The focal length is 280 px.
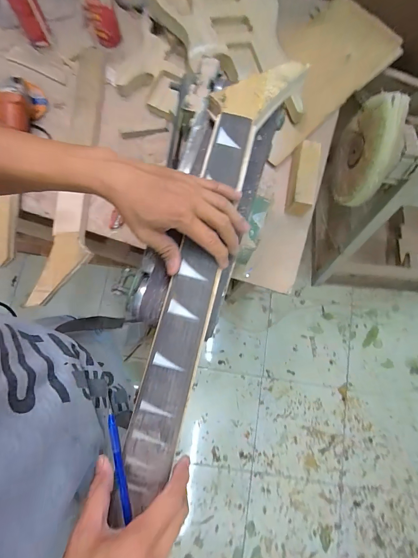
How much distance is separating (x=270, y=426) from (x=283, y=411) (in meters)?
0.088

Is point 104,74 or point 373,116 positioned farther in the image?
point 104,74

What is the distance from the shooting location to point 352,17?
804mm

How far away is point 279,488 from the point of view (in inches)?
47.98

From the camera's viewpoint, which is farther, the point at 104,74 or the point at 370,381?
the point at 370,381

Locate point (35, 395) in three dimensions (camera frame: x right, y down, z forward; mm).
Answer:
(-161, 108, 263)

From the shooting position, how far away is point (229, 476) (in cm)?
122.8

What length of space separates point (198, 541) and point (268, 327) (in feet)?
3.083

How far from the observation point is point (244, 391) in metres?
1.300

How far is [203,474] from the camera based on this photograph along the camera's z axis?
122.9cm

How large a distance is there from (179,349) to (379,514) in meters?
1.480

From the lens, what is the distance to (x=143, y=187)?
0.991 ft

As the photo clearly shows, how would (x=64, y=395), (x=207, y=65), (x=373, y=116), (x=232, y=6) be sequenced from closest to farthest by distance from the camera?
(x=64, y=395), (x=207, y=65), (x=373, y=116), (x=232, y=6)

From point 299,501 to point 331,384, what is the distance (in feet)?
1.664

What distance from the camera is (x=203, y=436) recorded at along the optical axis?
1261 mm

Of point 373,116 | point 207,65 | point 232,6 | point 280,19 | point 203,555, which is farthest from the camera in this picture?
point 203,555

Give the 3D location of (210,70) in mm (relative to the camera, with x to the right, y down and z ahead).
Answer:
(2, -338, 459)

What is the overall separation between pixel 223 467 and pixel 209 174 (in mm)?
1294

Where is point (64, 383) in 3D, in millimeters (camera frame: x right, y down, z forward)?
(-151, 109, 296)

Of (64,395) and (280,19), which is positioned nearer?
(64,395)

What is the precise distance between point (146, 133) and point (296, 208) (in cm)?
42.3

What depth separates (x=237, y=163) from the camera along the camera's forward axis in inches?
14.80

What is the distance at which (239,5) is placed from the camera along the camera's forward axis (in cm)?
72.1
